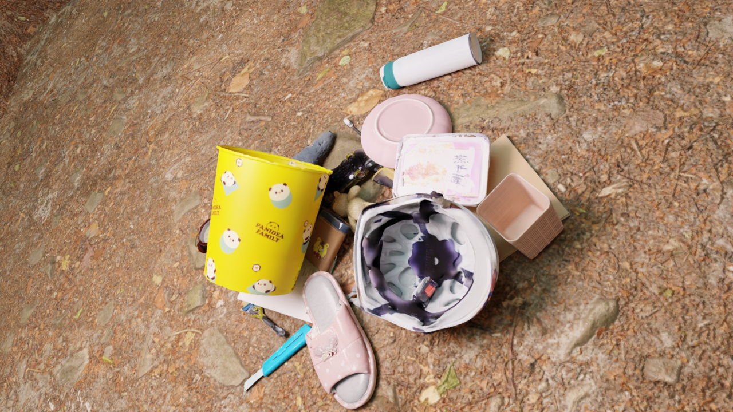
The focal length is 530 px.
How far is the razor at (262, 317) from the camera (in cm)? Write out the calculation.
Edge pixels: (246, 304), (287, 334)
Physical span parallel to the image plane ≈ 10.9 cm
Apparent span = sqrt((287 - 246)^2 + (334 - 304)^2) = 51 px
Distance from the camera = focal length * physical span / apparent span = 530 * 10.9 / 51 = 113.3 cm
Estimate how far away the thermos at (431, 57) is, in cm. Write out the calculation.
Edge pixels: (380, 78), (480, 46)
Physical span parallel to the image plane ≈ 22.8 cm
Apparent span = sqrt((480 - 380)^2 + (78 - 46)^2) = 105 px
Distance from the camera = focal length * physical span / apparent span = 530 * 22.8 / 105 = 115.1 cm
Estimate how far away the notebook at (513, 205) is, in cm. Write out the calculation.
Edge pixels: (491, 144), (561, 231)
Physical span parallel to the image plane ≈ 20.3 cm
Apparent span = sqrt((561 - 491)^2 + (231 - 144)^2) = 112 px
Distance from the camera = focal length * physical span / apparent span = 530 * 20.3 / 112 = 96.1 cm
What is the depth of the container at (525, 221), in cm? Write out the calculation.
Edge pixels: (493, 189), (550, 242)
Physical span parallel to the image plane ≈ 12.5 cm
Apparent span = sqrt((550 - 493)^2 + (242 - 189)^2) = 78 px
Distance from the camera = focal length * physical span / apparent span = 530 * 12.5 / 78 = 84.9 cm
